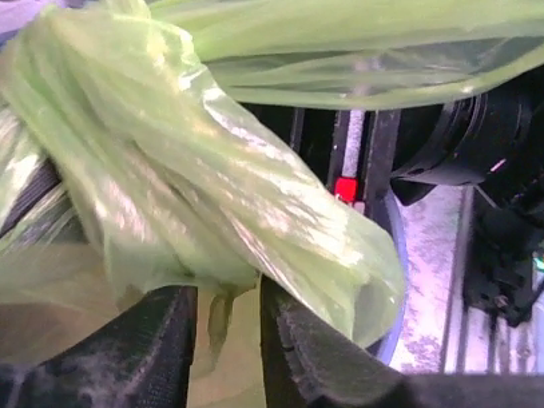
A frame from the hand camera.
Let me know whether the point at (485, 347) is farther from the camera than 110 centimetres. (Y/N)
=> N
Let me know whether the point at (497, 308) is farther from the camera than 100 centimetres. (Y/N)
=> N
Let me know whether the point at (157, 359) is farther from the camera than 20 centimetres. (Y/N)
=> N
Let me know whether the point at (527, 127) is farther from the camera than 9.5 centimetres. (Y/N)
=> Y
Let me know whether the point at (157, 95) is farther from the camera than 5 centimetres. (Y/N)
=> Y
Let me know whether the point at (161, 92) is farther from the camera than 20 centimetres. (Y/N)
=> N
